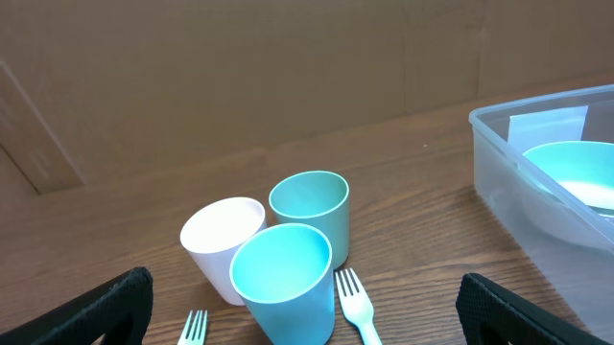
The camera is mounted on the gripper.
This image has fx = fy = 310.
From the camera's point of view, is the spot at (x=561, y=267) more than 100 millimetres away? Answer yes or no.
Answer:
Yes.
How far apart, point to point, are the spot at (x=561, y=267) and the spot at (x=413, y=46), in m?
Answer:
Around 0.435 metres.
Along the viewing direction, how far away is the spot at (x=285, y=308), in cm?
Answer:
Looks like 19.6 centimetres.
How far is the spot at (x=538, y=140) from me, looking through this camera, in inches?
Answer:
Roughly 13.5 inches from the viewpoint.
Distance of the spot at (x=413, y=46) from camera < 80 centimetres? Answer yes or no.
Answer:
Yes.
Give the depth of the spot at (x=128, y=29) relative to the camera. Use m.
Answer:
About 0.491 metres.
